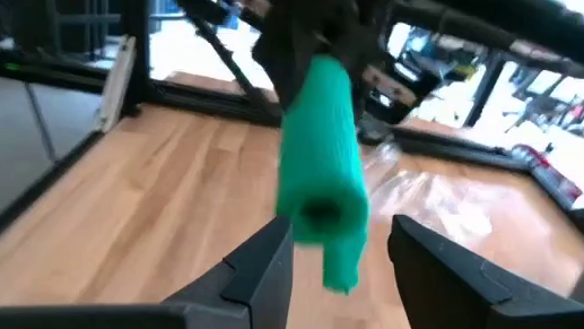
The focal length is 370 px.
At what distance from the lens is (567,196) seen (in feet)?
1.961

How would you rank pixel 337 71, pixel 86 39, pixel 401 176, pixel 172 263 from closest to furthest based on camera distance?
pixel 337 71 → pixel 172 263 → pixel 401 176 → pixel 86 39

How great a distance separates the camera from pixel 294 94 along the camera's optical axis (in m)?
0.186

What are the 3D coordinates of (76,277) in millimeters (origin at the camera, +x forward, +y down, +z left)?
(328, 99, 189)

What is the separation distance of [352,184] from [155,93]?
1.849 ft

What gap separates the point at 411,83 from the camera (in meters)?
0.260

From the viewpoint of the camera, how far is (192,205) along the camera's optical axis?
0.434 m

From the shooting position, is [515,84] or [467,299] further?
[515,84]

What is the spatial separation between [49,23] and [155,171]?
7.567 ft

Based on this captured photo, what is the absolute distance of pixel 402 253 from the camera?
9.3 cm

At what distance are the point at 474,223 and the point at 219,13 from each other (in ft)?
1.465

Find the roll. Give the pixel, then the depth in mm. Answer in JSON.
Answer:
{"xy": [321, 176], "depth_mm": 128}

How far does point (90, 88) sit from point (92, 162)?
0.702ft

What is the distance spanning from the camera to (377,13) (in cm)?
23.9

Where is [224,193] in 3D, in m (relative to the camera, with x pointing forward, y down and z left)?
(0.463, 0.037, 0.084)

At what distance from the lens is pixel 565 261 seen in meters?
0.474

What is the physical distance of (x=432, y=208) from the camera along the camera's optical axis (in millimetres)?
520

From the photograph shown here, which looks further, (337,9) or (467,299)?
(337,9)
